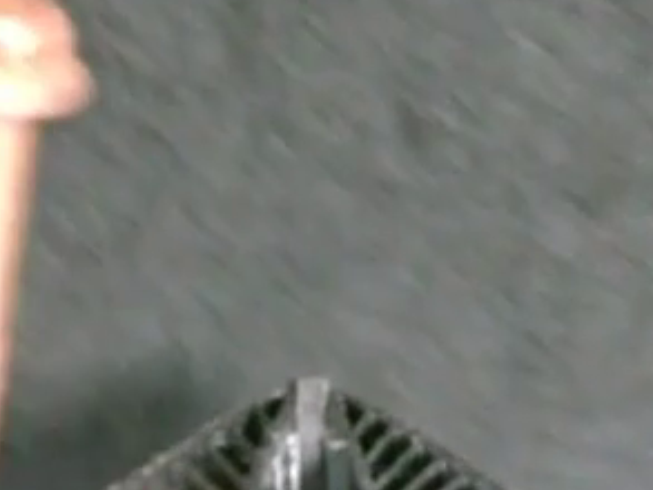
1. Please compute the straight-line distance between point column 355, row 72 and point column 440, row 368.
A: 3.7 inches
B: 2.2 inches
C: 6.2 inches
B
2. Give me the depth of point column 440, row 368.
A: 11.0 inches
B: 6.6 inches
B
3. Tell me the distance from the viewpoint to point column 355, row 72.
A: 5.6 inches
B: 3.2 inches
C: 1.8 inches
A
